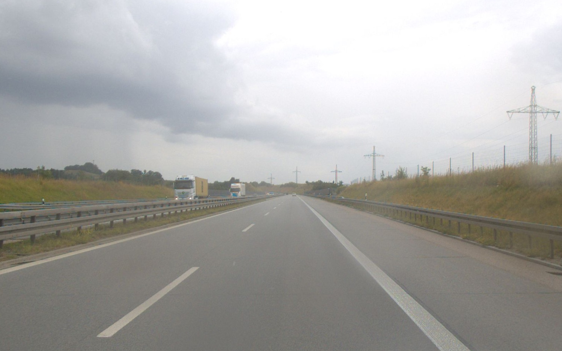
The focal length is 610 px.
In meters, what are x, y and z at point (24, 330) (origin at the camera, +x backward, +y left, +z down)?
(-6.96, 2.89, 1.67)

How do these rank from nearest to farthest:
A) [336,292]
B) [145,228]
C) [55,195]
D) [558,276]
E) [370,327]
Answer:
[370,327], [336,292], [558,276], [145,228], [55,195]

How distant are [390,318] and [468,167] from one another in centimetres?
3076

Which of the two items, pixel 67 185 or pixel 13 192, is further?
pixel 67 185

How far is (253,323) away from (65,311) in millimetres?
2621

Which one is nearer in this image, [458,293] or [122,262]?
[458,293]

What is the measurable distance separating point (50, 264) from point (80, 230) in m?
8.45

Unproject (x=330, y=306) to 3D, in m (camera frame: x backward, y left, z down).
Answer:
(-8.25, -0.68, 1.71)

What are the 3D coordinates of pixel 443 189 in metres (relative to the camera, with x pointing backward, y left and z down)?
(-36.78, -9.97, 0.81)

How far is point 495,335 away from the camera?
21.2 feet

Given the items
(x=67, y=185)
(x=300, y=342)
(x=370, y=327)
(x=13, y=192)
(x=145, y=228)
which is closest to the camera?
(x=300, y=342)

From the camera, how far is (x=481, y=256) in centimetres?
1457

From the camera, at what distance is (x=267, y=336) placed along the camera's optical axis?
21.2 feet

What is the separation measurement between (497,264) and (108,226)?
17386 millimetres

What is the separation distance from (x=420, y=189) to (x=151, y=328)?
38.1 meters

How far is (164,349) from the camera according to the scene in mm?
6036

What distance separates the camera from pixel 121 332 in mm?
6823

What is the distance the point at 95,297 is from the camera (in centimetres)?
912

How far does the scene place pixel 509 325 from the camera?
6.99 m

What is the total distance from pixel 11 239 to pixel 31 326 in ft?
30.1

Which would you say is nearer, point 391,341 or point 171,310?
point 391,341

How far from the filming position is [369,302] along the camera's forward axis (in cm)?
846

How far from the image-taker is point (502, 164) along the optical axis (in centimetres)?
3031
